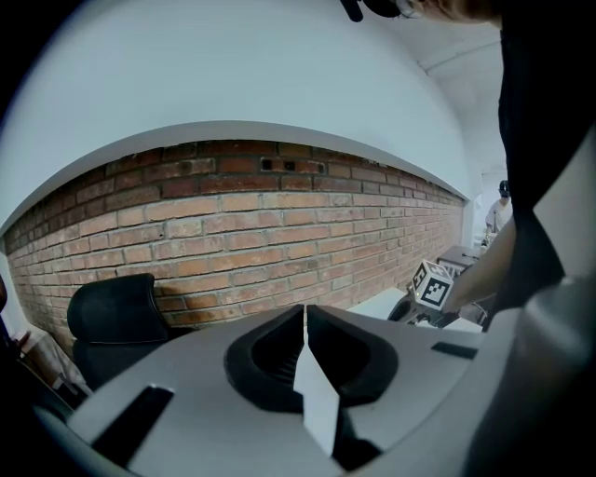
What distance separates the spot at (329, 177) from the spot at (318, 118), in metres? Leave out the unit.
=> 0.224
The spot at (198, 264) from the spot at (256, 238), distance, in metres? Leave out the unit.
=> 0.199
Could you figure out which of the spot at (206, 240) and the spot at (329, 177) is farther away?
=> spot at (329, 177)
